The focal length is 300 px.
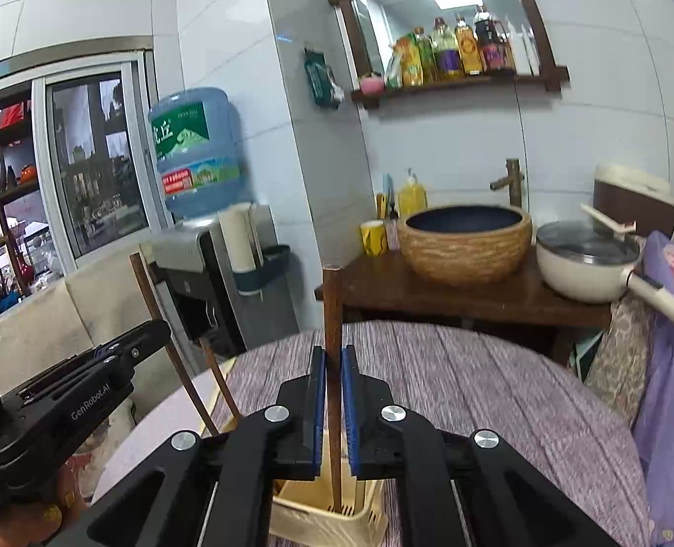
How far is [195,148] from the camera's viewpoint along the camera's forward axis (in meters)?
0.720

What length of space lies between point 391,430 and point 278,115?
2.866 ft

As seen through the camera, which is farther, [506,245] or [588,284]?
[506,245]

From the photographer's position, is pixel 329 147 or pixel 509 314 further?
pixel 329 147

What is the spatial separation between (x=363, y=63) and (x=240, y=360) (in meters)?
1.059

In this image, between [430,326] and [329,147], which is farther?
[329,147]

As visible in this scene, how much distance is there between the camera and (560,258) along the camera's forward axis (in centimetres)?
50.2

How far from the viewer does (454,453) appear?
0.066 meters

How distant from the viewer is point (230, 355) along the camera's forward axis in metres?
0.900

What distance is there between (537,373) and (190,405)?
1.964 feet

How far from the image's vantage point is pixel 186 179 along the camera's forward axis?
740 mm

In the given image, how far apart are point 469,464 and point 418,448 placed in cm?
1.5

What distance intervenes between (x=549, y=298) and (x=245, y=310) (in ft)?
2.673

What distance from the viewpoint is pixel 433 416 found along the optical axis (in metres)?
0.375

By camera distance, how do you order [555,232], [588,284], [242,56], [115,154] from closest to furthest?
[588,284], [555,232], [242,56], [115,154]

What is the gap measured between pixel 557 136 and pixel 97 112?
1.573 m

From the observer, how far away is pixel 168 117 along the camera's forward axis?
665 mm

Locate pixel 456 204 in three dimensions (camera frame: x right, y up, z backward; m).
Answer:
(0.395, 0.229, -0.924)

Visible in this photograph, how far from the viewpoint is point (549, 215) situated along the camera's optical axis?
82.4cm

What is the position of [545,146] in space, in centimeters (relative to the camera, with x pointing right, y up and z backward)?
(67.5, 41.5, -74.3)

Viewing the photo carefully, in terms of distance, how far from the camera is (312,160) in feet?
2.777

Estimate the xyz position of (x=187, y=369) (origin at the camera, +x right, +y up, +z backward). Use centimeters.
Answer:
(-58.3, -37.5, -103.3)

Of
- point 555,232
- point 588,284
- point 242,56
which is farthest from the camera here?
point 242,56
